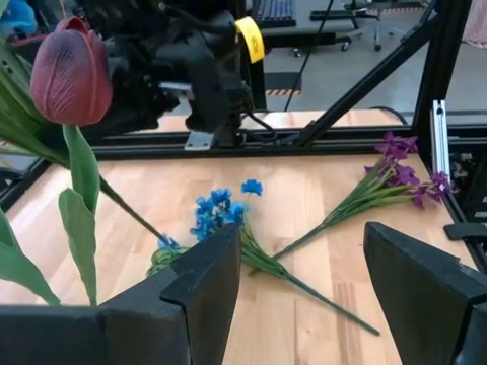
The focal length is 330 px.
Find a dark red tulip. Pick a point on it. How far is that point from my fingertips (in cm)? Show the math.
Where the fingertips would meet: at (303, 243), depth ≈ 11.0 cm
Dark red tulip: at (70, 77), depth ≈ 14.3 cm
Ahead = object depth - fingertip depth = 14.3 - 11.0 = 3.3 cm
Right of the fingertips ≈ -9.9 cm
Down from the fingertips ≈ -6.7 cm
Total distance = √(ahead² + right² + down²) = √(3.3² + (-9.9)² + (-6.7)²) = 12.4 cm
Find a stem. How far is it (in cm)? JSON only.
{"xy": [288, 275], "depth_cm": 41.5}
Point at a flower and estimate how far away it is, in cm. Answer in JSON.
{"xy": [251, 187], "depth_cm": 51.7}
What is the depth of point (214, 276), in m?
0.07
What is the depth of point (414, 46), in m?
0.50
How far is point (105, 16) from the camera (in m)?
0.25
